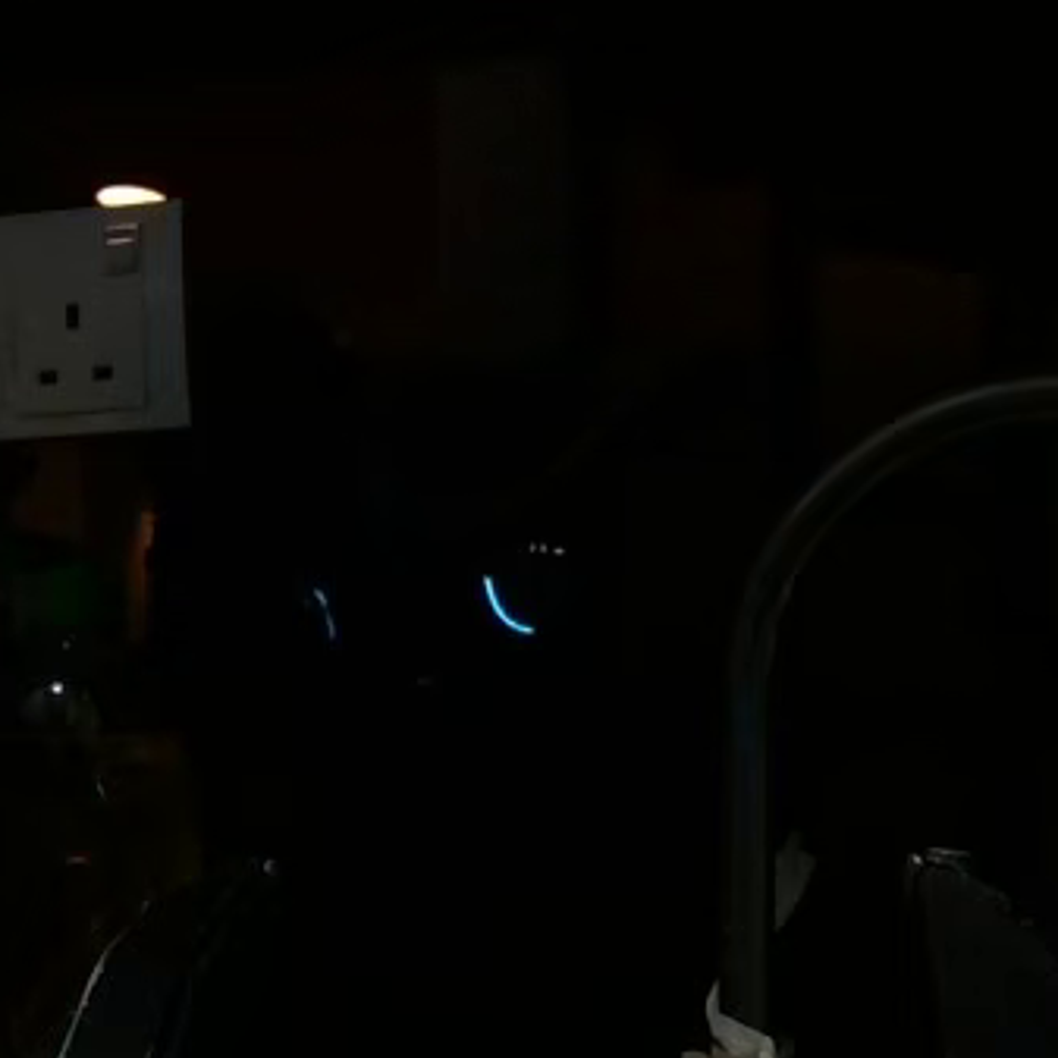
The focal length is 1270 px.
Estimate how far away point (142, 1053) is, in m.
0.075
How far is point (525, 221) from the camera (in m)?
0.437
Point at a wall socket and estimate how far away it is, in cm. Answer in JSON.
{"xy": [76, 287], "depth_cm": 45.7}
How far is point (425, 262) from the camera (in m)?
0.442
